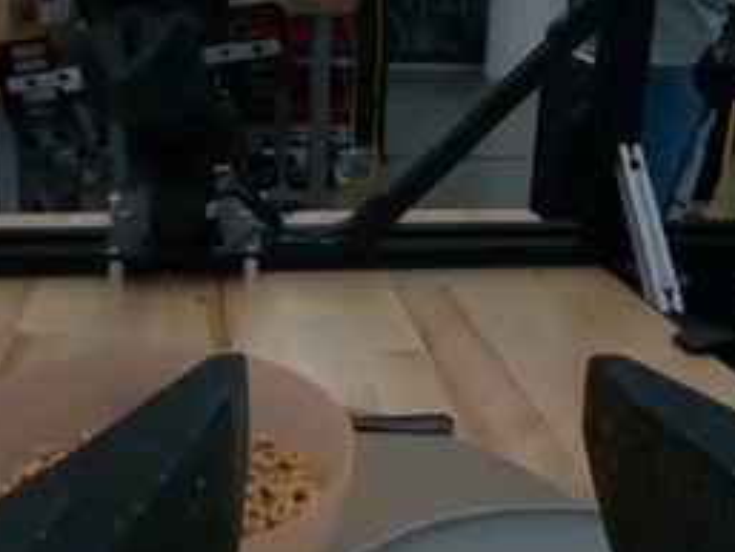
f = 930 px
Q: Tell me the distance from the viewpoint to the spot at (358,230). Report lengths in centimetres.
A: Around 78.7 cm
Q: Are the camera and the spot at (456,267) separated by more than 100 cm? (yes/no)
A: No
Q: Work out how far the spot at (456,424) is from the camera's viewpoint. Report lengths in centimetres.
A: Around 53.8 cm
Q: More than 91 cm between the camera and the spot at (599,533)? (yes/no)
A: No
